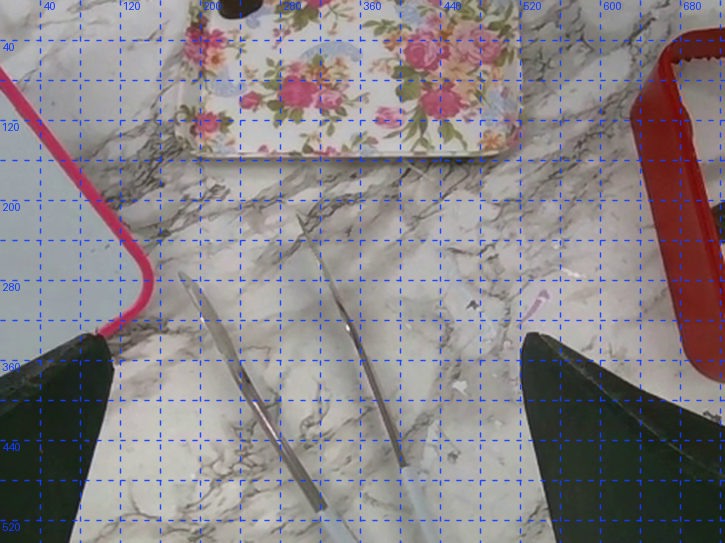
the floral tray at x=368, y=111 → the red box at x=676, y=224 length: 19.1 cm.
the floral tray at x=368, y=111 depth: 43.2 cm.
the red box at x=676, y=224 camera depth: 37.2 cm.
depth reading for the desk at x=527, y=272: 39.6 cm.
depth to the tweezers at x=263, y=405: 36.3 cm.
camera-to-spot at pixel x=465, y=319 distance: 38.9 cm.
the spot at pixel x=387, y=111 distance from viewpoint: 43.2 cm.
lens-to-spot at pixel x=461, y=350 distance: 38.4 cm.
